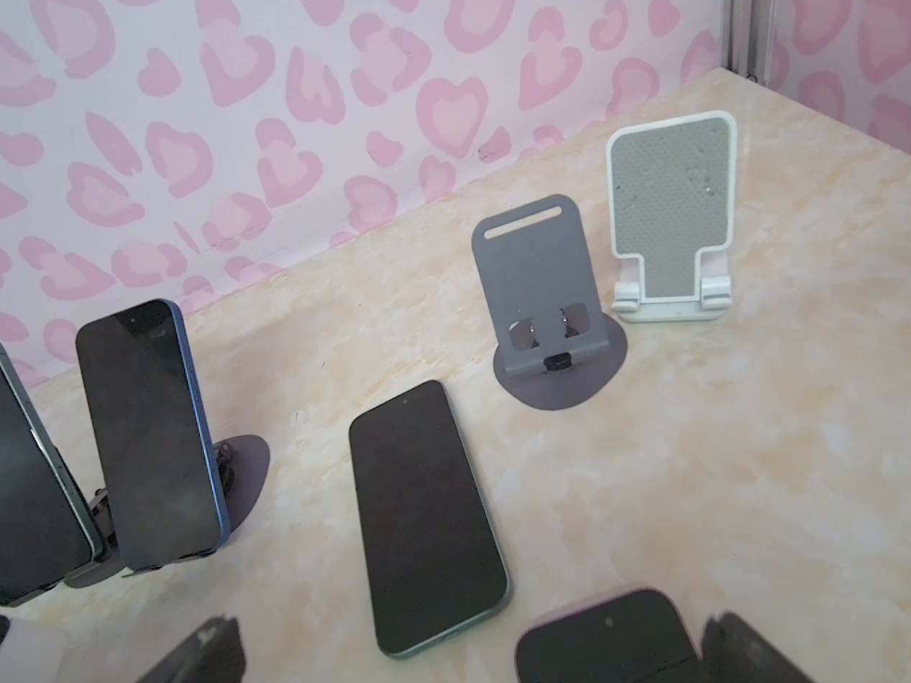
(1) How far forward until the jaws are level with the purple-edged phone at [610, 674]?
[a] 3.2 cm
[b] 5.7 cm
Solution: [b] 5.7 cm
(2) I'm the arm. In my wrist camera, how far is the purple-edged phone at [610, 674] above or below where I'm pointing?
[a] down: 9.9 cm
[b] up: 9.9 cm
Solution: [a] down: 9.9 cm
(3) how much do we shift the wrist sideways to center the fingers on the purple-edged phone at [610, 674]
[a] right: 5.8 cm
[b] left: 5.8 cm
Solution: [a] right: 5.8 cm
